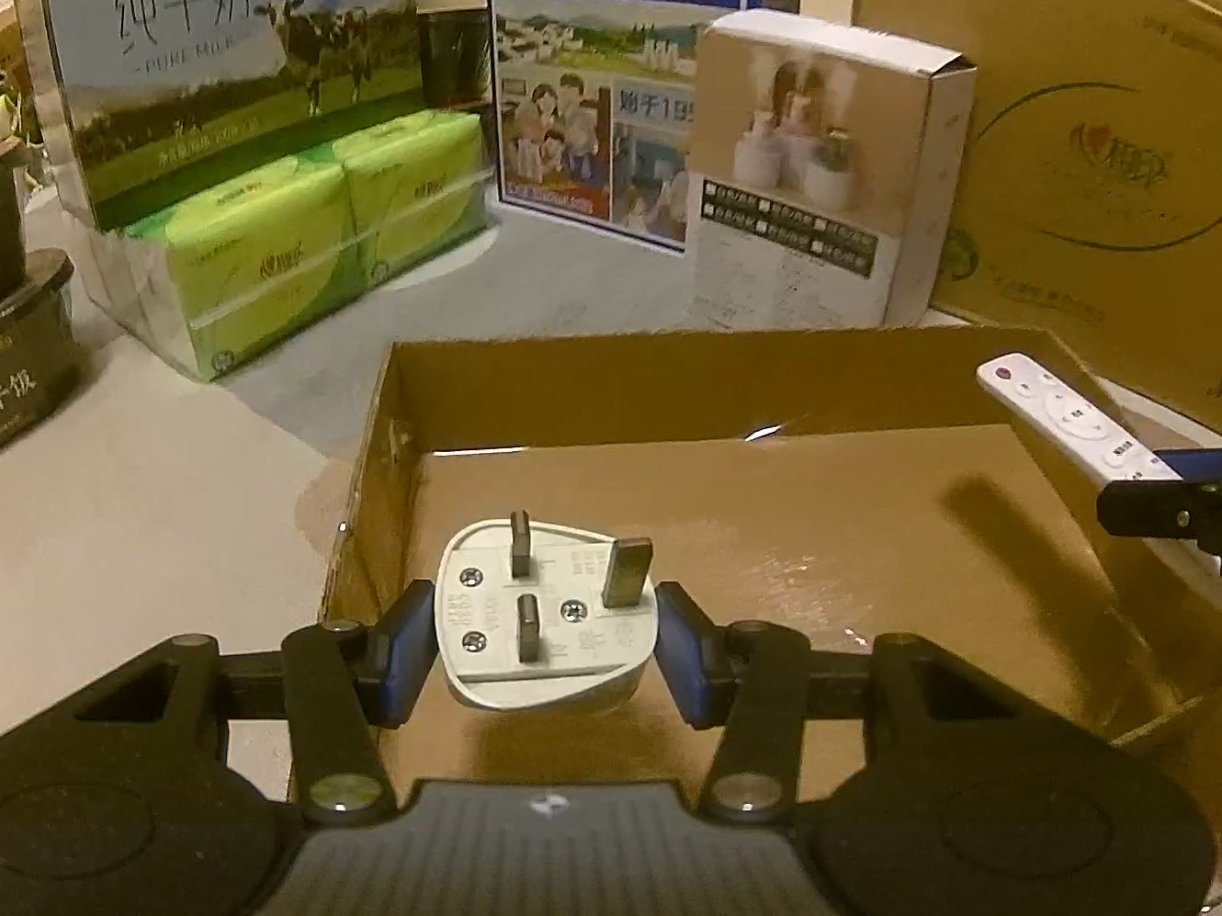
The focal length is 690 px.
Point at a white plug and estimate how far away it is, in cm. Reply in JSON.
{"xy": [543, 611], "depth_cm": 13.7}
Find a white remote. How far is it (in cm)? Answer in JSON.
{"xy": [1033, 391], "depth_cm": 21.4}
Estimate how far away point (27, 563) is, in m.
0.265
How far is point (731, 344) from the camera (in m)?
0.289
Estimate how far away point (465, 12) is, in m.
0.486
